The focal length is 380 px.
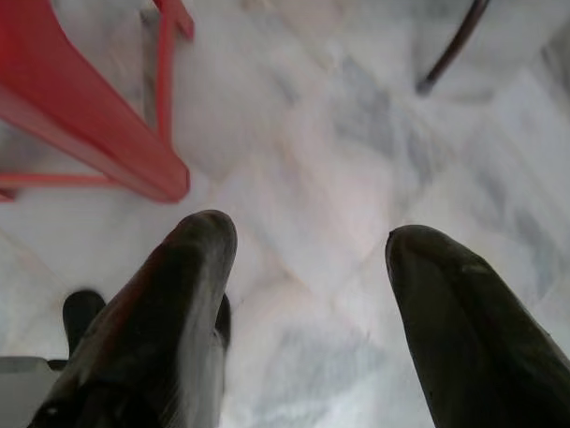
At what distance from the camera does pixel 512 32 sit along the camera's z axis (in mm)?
748

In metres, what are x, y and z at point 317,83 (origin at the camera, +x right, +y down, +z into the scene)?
(0.057, -0.234, 0.670)

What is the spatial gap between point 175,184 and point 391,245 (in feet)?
1.69

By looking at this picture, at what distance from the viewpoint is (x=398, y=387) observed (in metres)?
0.64

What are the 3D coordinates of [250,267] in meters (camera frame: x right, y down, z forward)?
(-0.061, 0.091, 0.635)

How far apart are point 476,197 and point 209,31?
0.57 m

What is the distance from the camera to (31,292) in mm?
600

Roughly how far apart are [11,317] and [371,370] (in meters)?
0.60

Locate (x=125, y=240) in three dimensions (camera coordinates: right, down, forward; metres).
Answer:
(-0.268, 0.044, 0.619)

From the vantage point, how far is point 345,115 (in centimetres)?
67.1

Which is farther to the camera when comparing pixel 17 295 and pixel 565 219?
pixel 565 219

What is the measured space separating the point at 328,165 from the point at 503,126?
1.126 ft

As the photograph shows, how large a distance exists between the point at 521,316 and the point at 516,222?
733mm

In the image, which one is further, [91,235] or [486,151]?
[486,151]

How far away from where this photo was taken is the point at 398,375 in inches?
25.32

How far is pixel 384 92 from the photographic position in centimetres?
68.1

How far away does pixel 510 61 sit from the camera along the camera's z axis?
729mm

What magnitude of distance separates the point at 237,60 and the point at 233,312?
438 millimetres

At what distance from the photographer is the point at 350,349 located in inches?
25.15

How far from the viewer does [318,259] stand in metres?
0.65
